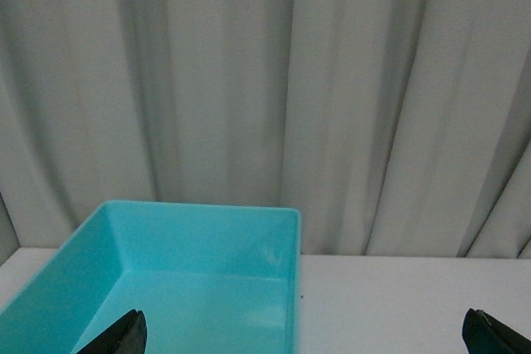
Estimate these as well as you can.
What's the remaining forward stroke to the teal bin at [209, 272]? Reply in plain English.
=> Something like 345 mm.
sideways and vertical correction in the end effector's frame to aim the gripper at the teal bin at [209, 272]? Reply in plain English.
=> Aligning the claw with the teal bin at [209, 272] in the end effector's frame takes 79 mm left and 240 mm down.
